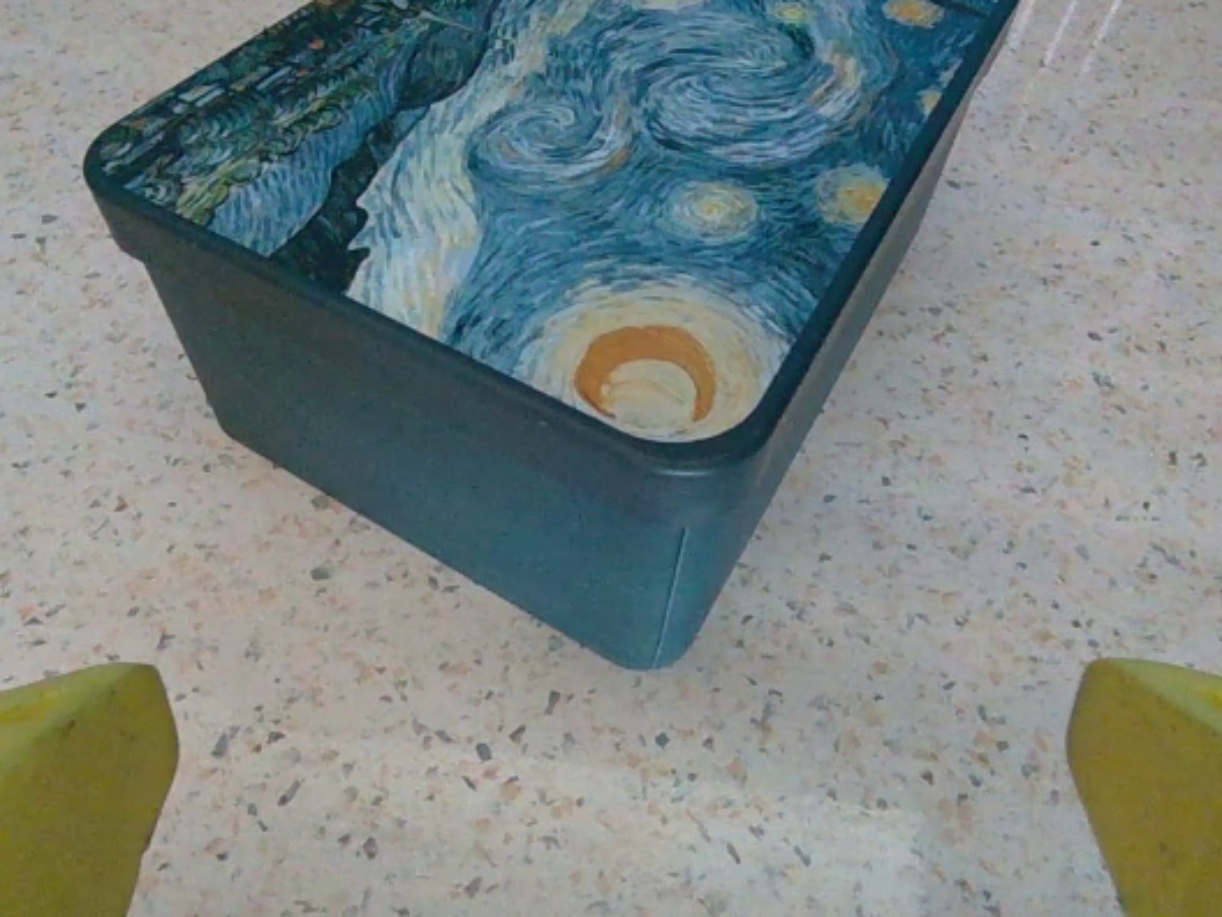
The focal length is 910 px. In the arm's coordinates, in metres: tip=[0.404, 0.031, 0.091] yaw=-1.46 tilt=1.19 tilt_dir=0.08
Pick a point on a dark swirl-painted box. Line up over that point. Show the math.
Dark swirl-painted box: pixel (589, 156)
Where the gripper would land: (589, 891)
Gap right in the picture ≈ -0.004 m
Gap up in the picture ≈ 0.099 m
Picture right, in the arm's axes = (cos(yaw), sin(yaw)) = (cos(-1.46), sin(-1.46)) = (0.111, -0.994)
Picture up, in the arm's axes = (-sin(yaw), cos(yaw)) = (0.994, 0.111)
Move = gap right * picture right + gap up * picture up = -0.004 * (0.111, -0.994) + 0.099 * (0.994, 0.111) = (0.098, 0.015) m
Goal = tip + move = (0.404, 0.031) + (0.098, 0.015) = (0.502, 0.046) m
Distance to move = sqrt(0.098^2 + 0.015^2) = 0.099 m
Lined up to begin with (within 0.02 m)? 0.099 >= 0.02, so no
